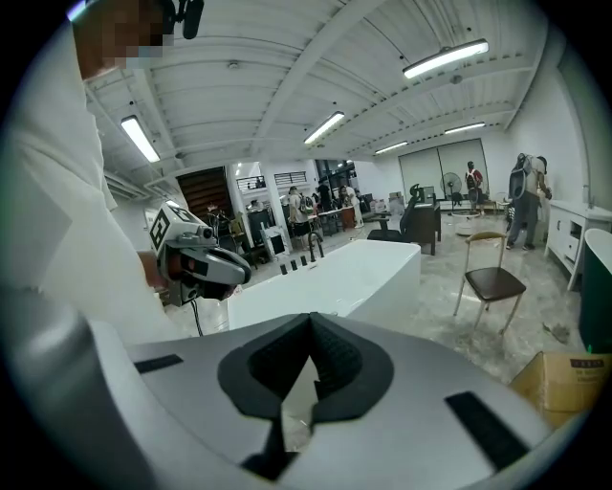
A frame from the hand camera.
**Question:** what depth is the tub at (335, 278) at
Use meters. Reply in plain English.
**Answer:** The tub at (335, 278) sits 0.94 meters from the camera.

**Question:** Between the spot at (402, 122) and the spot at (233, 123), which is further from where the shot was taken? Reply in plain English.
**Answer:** Given the spot at (233, 123) and the spot at (402, 122), the farther one from the lens is the spot at (402, 122).

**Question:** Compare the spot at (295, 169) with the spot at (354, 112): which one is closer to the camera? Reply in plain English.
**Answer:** Of the two, the spot at (295, 169) and the spot at (354, 112), the one nearest the camera is the spot at (354, 112).

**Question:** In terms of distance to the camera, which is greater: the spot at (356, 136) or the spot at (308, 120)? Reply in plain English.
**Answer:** Checking the spot at (356, 136) against the spot at (308, 120), the farther from the camera turns out to be the spot at (356, 136).

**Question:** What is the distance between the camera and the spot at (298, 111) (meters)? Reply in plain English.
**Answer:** The z-distance from the camera to the spot at (298, 111) is 2.17 meters.

